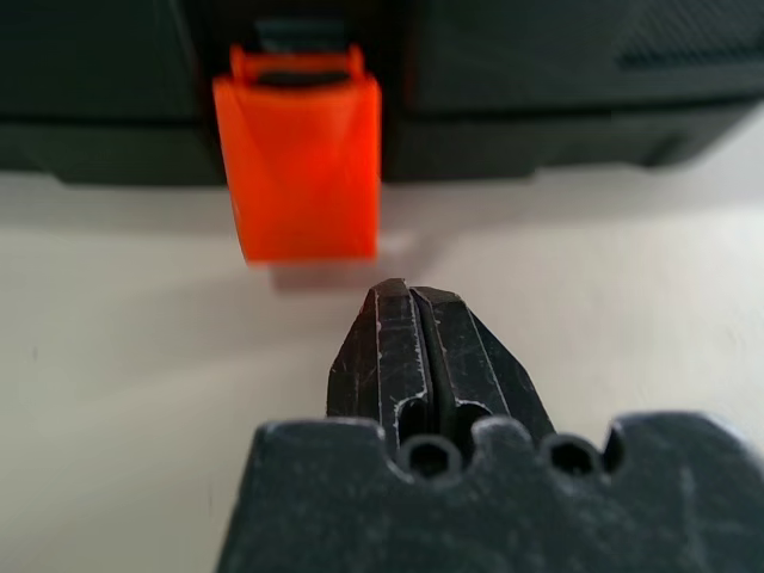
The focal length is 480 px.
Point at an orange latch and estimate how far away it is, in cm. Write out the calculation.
Pixel: (301, 143)
Edges: (297, 55), (297, 260)
Size in pixels = 260 − 55 = 205 px
Real size ≈ 3.7 cm
Distance = focal length × real size ÷ size in pixels = 480 × 3.7 ÷ 205 = 8.7 cm
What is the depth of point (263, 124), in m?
0.080
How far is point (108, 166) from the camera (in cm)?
10.1
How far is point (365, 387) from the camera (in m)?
0.066
